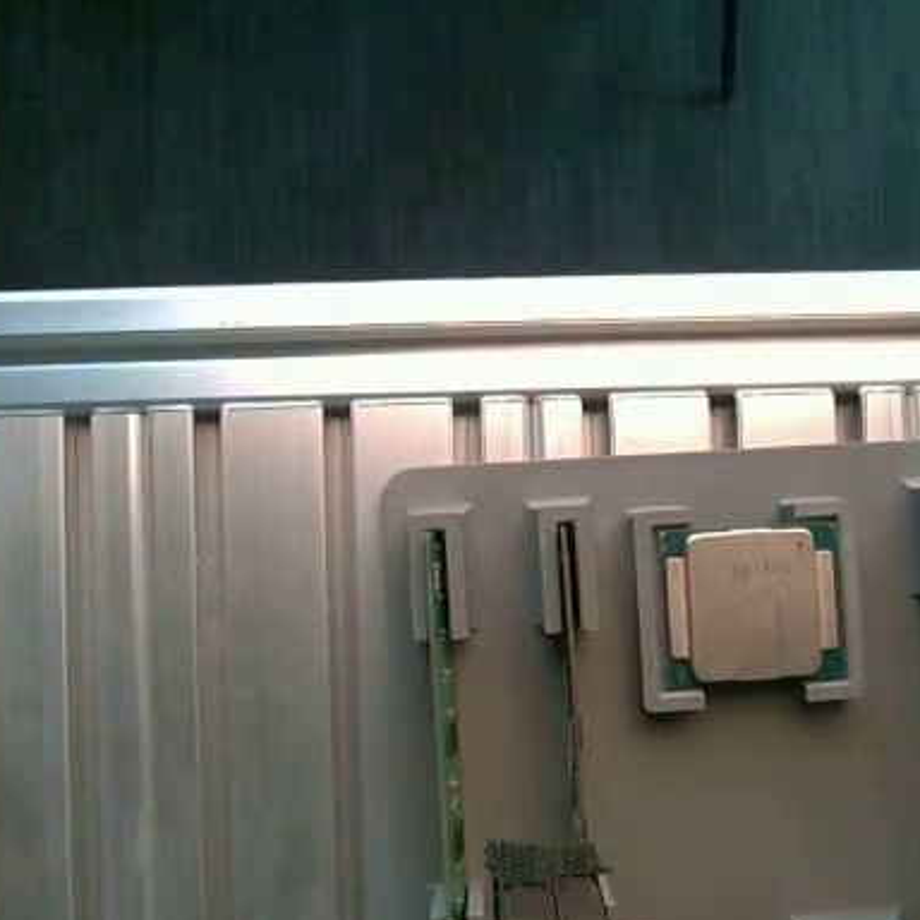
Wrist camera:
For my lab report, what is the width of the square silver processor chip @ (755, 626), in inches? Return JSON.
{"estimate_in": 1.5}
